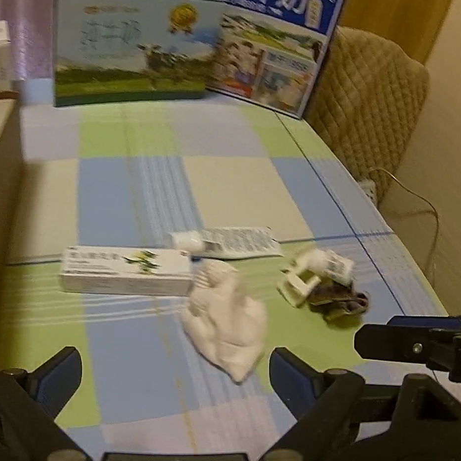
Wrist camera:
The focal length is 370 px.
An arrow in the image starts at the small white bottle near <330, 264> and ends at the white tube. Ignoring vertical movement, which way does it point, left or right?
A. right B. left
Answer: B
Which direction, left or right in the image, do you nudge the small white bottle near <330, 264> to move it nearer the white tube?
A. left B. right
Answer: A
